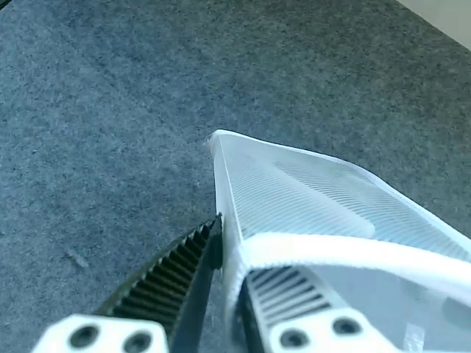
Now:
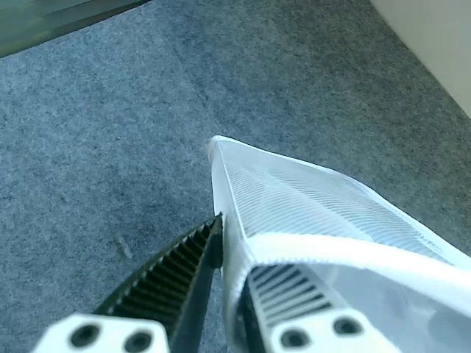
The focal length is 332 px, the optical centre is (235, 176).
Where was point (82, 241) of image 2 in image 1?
[33, 268]
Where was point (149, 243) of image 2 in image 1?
[102, 246]
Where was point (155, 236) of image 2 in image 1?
[105, 236]
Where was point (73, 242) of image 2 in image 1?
[24, 271]
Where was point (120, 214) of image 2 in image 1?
[63, 227]
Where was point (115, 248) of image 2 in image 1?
[69, 262]
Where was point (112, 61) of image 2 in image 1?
[2, 72]
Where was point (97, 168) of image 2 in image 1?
[23, 189]
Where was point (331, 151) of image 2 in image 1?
[261, 87]
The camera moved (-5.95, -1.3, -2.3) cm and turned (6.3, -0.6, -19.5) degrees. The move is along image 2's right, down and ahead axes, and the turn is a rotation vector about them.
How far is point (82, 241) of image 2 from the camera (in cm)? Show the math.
Same point in image 1: (33, 268)
Lens distortion: small
Without the rotation = (33, 268) rotated by (-6.3, 0.6, 19.5) degrees = (7, 232)
Shift in x = 7 - 82 = -75 px
Pixels from centre = 7 - 235 = -228 px
Depth = (focal length · move right - pixels from centre · move ahead) / shift = (332 · (-5.95) - (-228) · (-2.3)) / (-75) = (-1975.4 - 524.4) / (-75) = -2499.8 / (-75) = 33.3 cm
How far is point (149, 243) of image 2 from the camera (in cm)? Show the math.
Same point in image 1: (102, 246)
Lens distortion: small
Without the rotation = (102, 246) rotated by (-6.3, 0.6, 19.5) degrees = (81, 235)
Shift in x = 81 - 149 = -68 px
Pixels from centre = 81 - 235 = -154 px
Depth = (focal length · move right - pixels from centre · move ahead) / shift = (332 · (-5.95) - (-154) · (-2.3)) / (-68) = (-1975.4 - 354.2) / (-68) = -2329.6 / (-68) = 34.3 cm
